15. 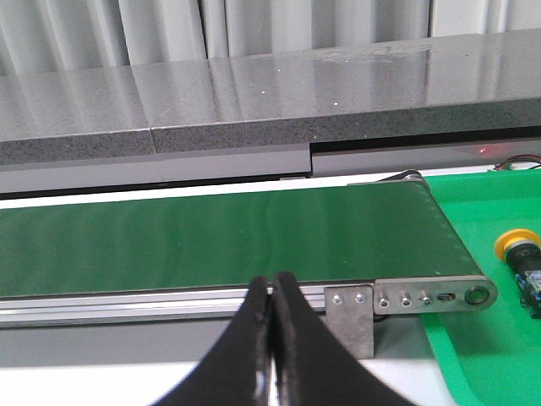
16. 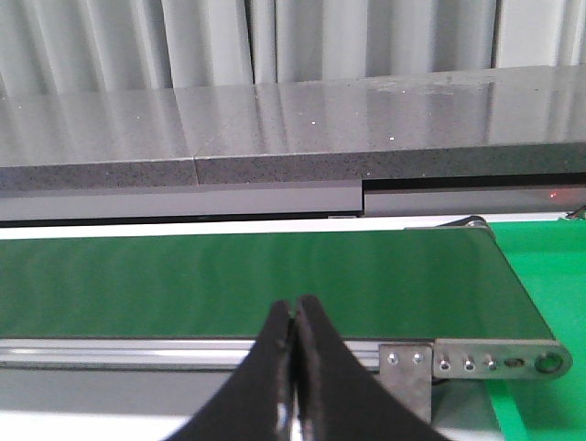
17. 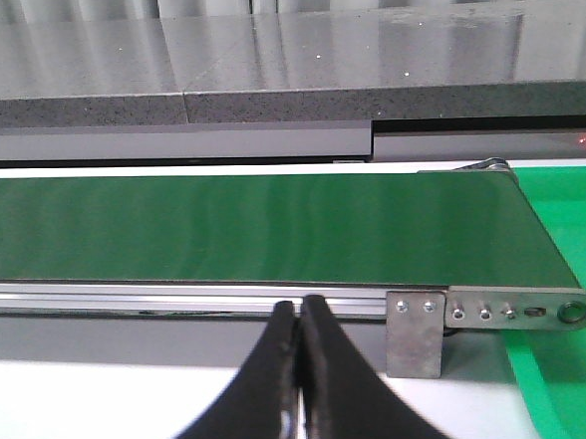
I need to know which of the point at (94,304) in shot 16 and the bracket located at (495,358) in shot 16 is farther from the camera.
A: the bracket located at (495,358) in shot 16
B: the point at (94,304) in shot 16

B

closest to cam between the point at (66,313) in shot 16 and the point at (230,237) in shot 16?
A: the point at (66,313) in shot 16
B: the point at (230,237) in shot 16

A

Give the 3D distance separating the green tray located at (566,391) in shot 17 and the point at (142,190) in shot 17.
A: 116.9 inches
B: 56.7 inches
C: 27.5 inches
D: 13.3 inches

D

